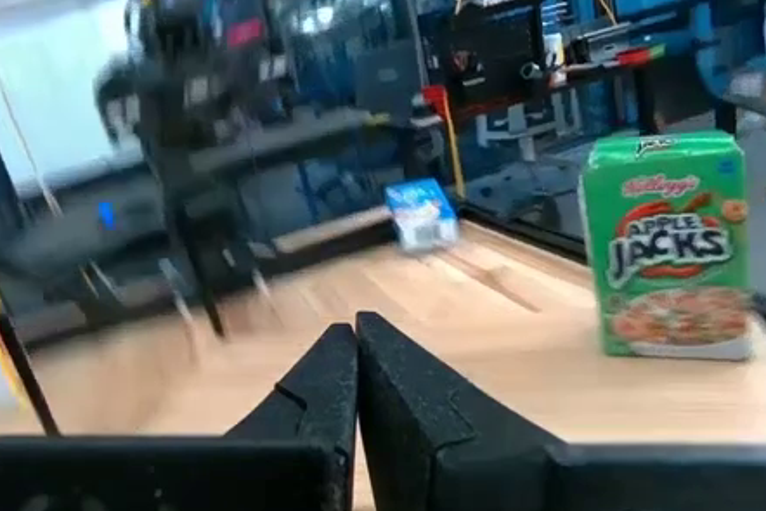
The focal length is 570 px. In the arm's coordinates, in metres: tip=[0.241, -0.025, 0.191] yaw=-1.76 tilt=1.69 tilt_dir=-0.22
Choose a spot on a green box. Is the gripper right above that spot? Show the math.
Green box: pixel (664, 186)
Going straight down, the gripper lands: below the image
Offset right in the image ~ 0.177 m
Offset up in the image ~ 0.202 m
Image right, in the arm's axes = (cos(yaw), sin(yaw)) = (cos(-1.76), sin(-1.76)) = (-0.188, -0.982)
Image up, in the arm's axes = (-sin(yaw), cos(yaw)) = (0.982, -0.188)
Move = offset right * image right + offset up * image up = 0.177 * (-0.188, -0.982) + 0.202 * (0.982, -0.188) = (0.165, -0.212) m
New position = tip + move = (0.241, -0.025) + (0.165, -0.212) = (0.406, -0.237) m
Distance to move = sqrt(0.165**2 + (-0.212)**2) = 0.269 m
Lined up (within 0.02 m)? 0.269 >= 0.02, so no
